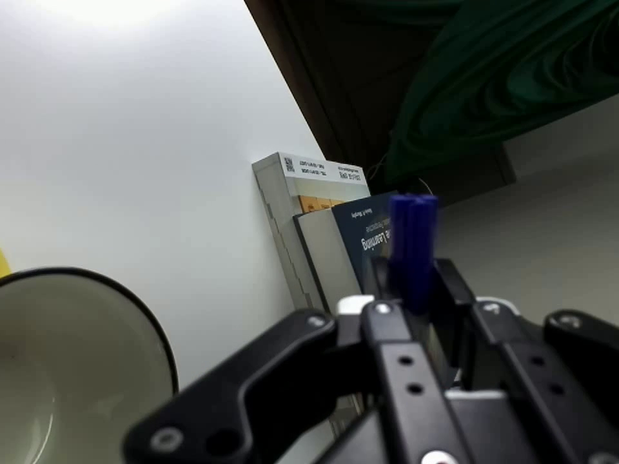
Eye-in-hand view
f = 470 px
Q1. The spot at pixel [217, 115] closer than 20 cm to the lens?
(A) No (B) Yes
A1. (A)

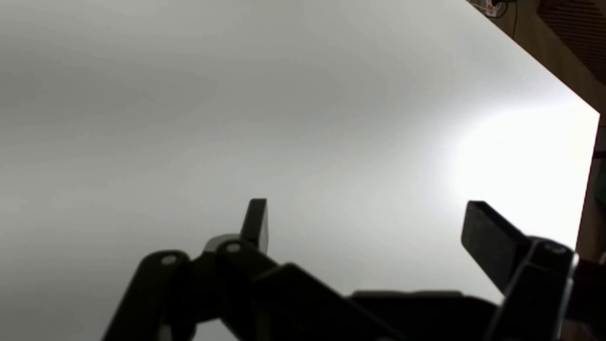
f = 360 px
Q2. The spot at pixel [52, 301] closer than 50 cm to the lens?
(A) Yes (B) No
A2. (A)

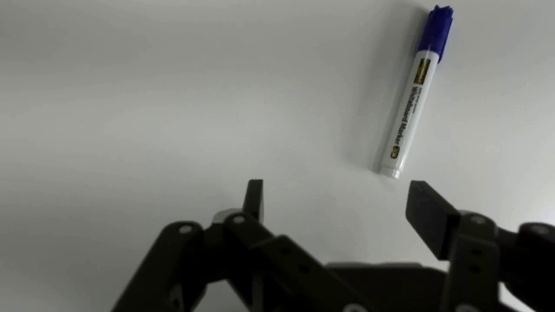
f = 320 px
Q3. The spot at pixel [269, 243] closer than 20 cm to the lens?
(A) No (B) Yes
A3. (B)

